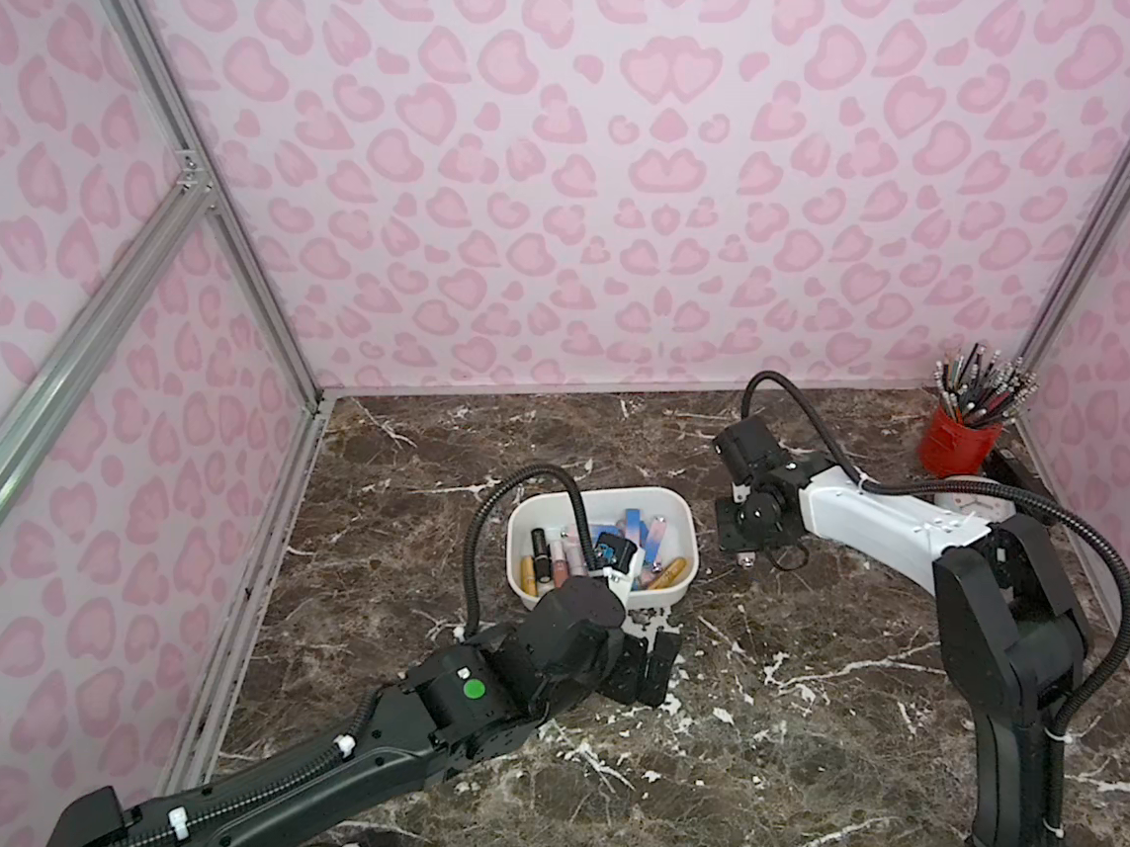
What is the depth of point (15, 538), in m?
0.697
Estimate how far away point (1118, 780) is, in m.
0.840
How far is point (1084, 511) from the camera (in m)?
1.117
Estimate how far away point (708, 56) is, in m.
0.884
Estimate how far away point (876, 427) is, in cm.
119.0
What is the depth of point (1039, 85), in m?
0.907
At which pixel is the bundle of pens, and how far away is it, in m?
(978, 388), 1.047 m
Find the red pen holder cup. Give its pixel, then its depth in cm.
(948, 448), 105.5 cm
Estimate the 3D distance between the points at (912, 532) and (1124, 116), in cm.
70.7
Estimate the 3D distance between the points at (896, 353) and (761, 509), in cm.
61.2
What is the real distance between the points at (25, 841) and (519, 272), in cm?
86.4
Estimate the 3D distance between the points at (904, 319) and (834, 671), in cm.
58.2
